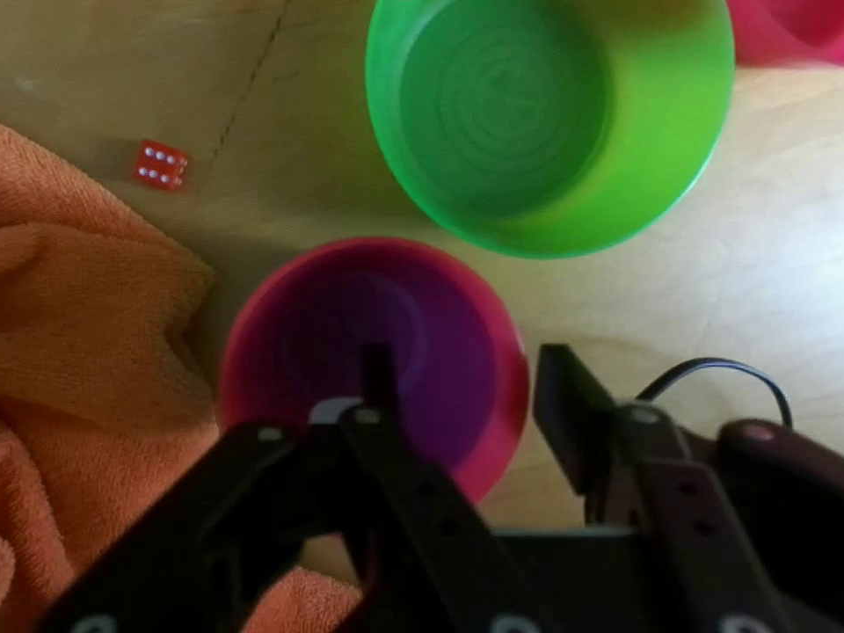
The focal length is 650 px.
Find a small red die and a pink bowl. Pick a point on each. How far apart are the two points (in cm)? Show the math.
Small red die: at (160, 165), depth ≈ 23.2 cm
Pink bowl: at (374, 288), depth ≈ 19.0 cm
Offset across the image ≈ 8.8 cm
Depth offset = 23.2 − 19.0 = 4.2 cm
Total distance = √(offset across the image² + depth offset²) = √(8.8² + 4.2²) = 9.8 cm
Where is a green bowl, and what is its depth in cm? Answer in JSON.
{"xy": [550, 99], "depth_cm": 25.0}
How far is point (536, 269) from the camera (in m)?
0.261
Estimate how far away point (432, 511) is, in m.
0.090
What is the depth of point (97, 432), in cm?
22.5
